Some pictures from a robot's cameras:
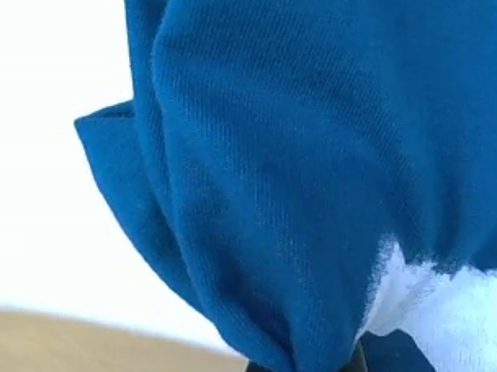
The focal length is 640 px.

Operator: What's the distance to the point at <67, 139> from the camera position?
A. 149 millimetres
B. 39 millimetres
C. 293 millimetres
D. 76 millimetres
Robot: C
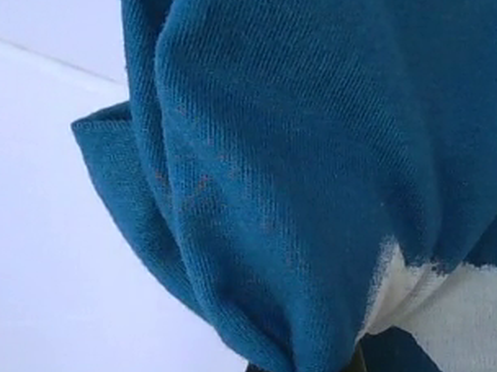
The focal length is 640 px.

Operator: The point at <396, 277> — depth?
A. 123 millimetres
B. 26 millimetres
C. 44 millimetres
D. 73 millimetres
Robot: A
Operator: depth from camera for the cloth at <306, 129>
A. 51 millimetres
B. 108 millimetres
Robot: B
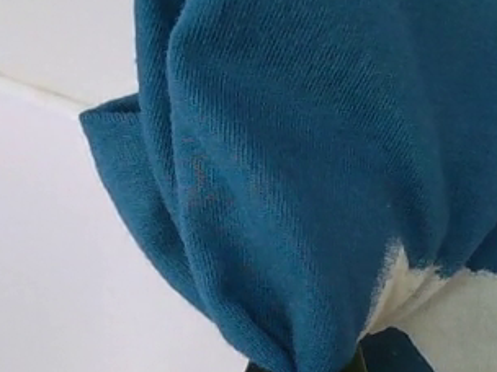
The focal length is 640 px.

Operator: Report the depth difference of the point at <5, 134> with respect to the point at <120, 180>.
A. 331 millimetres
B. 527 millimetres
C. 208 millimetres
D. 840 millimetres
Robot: C
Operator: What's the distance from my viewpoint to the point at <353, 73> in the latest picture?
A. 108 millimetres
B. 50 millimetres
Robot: A
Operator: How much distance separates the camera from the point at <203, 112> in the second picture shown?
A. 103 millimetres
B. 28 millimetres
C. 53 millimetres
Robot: A
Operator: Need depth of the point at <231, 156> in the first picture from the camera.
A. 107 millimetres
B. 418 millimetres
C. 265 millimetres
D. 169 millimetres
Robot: A
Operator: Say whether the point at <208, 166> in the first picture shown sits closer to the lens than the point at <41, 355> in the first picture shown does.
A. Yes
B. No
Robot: A
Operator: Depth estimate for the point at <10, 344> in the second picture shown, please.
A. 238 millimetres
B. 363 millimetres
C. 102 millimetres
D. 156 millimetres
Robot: B
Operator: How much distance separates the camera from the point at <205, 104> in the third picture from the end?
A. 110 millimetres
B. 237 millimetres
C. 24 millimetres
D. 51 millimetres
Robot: A
